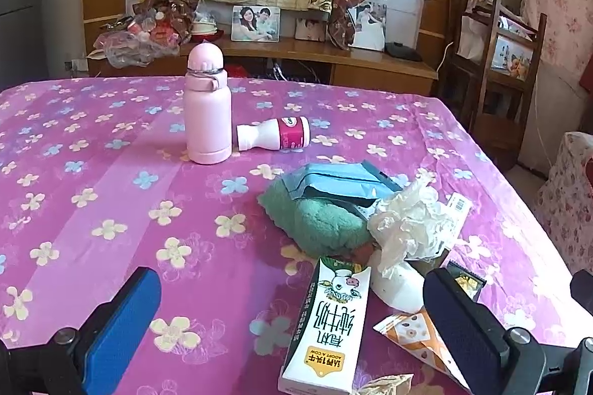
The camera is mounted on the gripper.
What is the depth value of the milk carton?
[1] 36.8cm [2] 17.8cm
2
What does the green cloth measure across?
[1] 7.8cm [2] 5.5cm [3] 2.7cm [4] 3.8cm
2
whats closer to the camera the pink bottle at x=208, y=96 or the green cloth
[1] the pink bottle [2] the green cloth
2
